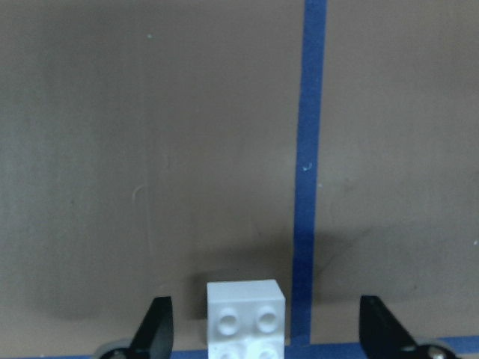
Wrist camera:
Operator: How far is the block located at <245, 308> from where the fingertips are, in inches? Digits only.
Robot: 0.7
